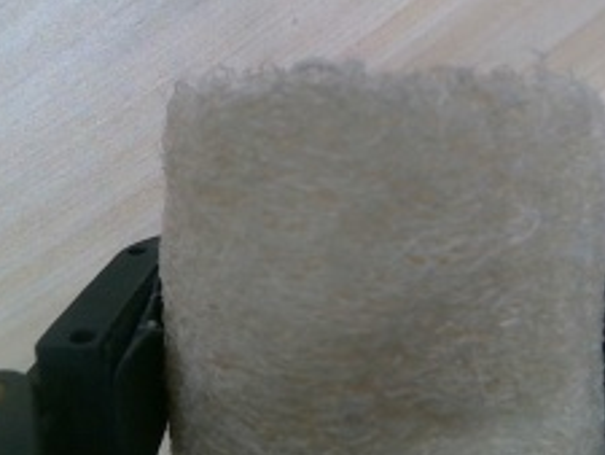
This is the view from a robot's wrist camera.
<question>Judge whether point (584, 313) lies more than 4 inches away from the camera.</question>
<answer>No</answer>
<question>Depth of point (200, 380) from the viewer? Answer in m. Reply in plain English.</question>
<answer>The distance between the lens and point (200, 380) is 0.071 metres.</answer>
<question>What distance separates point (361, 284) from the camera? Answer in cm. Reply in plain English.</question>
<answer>Measured from the camera, point (361, 284) is 6.2 centimetres away.</answer>
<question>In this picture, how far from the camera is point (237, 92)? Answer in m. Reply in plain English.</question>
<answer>Looking through the camera, point (237, 92) is about 0.064 metres away.</answer>
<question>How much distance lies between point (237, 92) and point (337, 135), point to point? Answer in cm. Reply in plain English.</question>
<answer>Point (337, 135) lies at a distance from point (237, 92) of about 1.2 centimetres.</answer>
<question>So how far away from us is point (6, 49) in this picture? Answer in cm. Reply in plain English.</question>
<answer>Along the camera's viewing axis, point (6, 49) is 16.4 centimetres out.</answer>
